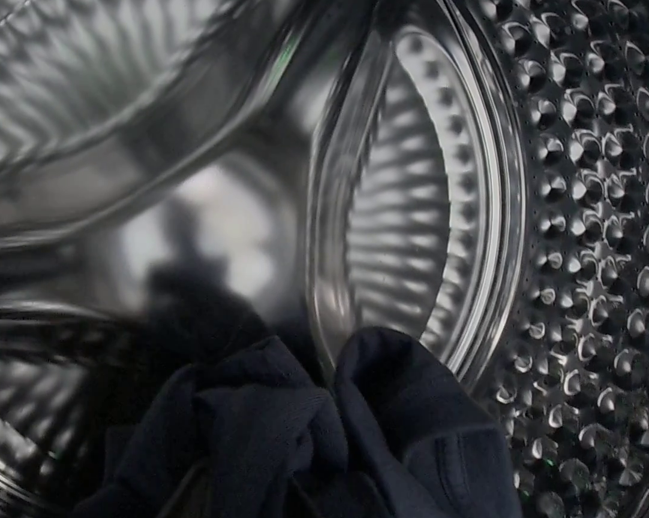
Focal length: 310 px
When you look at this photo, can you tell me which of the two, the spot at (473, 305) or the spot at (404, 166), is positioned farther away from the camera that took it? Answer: the spot at (473, 305)
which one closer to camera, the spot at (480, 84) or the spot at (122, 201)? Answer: the spot at (122, 201)
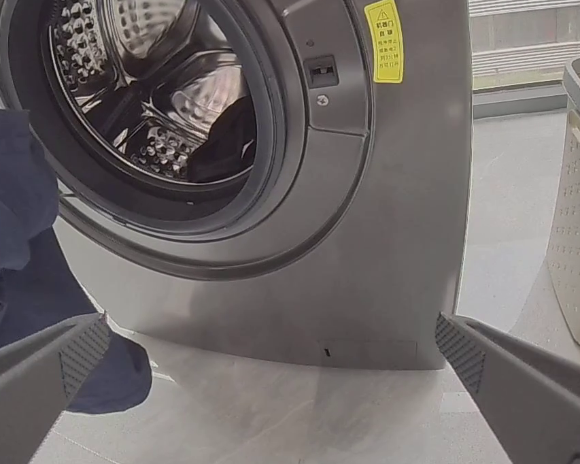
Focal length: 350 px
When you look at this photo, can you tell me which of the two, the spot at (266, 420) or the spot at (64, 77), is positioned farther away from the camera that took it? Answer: the spot at (266, 420)
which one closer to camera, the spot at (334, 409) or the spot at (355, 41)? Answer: the spot at (355, 41)
